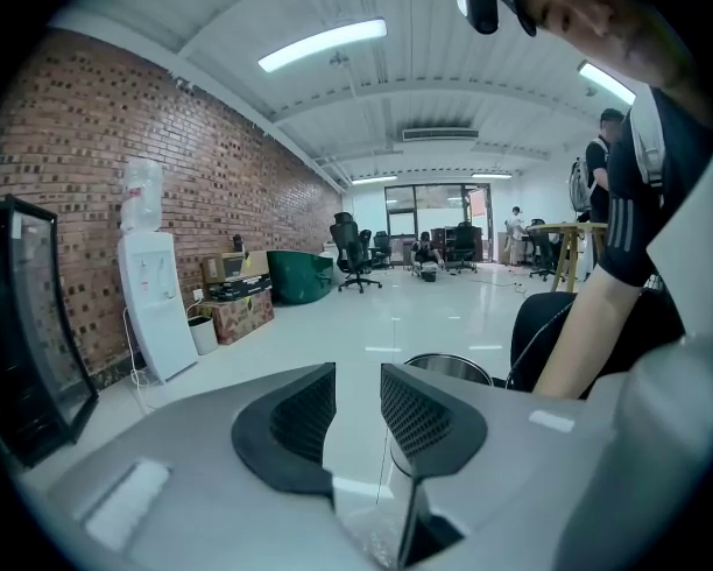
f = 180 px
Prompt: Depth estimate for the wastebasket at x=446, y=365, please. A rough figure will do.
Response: approximately 0.5 m

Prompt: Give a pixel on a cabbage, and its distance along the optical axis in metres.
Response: cabbage not visible

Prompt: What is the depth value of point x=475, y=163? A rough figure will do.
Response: approximately 3.4 m

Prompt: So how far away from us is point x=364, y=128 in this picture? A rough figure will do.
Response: approximately 2.4 m

